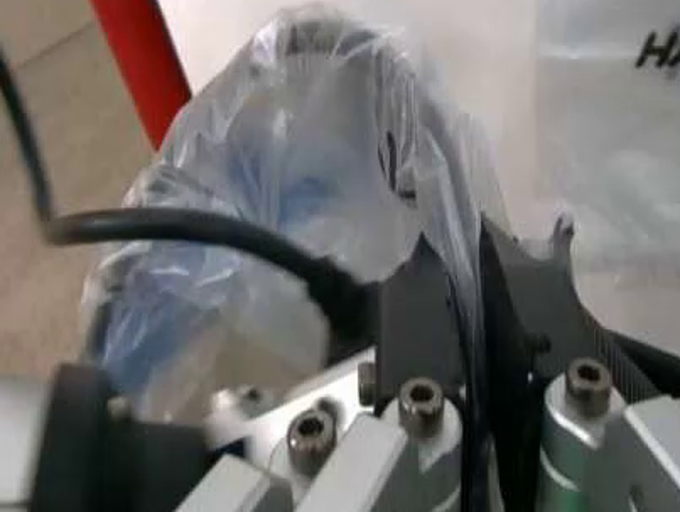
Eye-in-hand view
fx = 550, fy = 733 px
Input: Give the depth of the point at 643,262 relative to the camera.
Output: around 13.1 inches
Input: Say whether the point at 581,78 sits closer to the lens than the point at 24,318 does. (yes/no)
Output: yes
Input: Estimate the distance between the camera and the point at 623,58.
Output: around 11.5 inches
